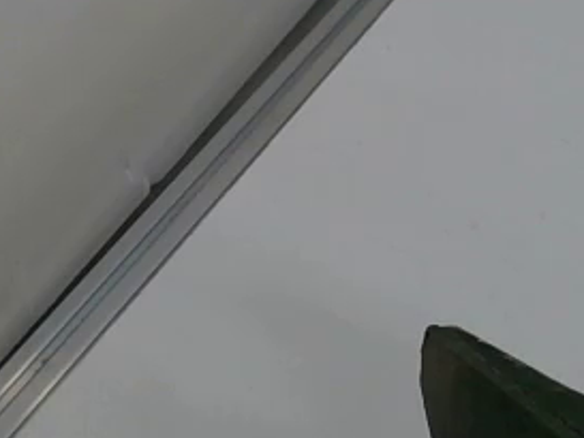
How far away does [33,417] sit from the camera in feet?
1.008

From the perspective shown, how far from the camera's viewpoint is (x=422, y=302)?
1.057ft

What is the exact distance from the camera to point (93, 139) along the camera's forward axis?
0.407m

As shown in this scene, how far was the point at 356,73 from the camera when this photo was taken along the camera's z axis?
0.414 meters

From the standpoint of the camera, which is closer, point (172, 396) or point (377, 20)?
point (172, 396)

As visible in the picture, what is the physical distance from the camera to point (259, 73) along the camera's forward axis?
505 mm

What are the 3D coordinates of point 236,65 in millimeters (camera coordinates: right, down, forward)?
(-34, -90, 496)

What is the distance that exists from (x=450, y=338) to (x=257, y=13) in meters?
0.389

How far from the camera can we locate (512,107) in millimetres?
385

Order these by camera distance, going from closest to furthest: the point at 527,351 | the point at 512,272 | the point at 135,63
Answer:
1. the point at 527,351
2. the point at 512,272
3. the point at 135,63

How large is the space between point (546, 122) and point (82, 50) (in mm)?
208

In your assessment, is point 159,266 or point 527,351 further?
point 159,266

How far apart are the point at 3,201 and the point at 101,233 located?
6.6 cm

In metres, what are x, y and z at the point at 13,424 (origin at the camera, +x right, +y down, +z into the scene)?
(-0.108, 0.080, 0.312)

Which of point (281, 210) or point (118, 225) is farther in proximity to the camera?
point (118, 225)

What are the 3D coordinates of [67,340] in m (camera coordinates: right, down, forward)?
(-0.094, 0.051, 0.342)

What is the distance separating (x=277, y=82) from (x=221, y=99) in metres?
0.038

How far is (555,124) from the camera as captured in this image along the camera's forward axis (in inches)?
14.74

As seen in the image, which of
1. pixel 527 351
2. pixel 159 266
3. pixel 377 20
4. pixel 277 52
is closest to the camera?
pixel 527 351

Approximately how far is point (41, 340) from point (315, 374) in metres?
0.131

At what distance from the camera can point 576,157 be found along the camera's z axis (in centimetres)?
36.0

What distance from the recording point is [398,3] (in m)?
0.447

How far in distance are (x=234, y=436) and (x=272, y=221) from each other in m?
0.100
